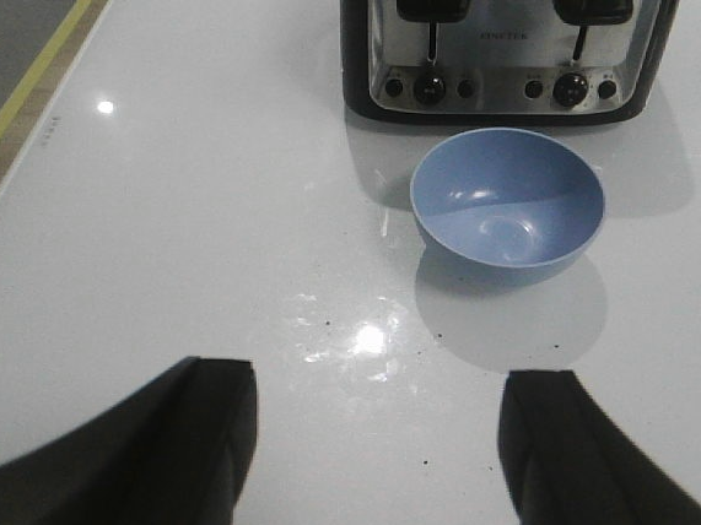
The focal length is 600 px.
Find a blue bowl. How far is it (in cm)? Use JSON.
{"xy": [505, 196], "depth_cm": 47.9}
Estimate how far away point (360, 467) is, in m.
0.359
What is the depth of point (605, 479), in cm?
8.4
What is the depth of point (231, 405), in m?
0.100
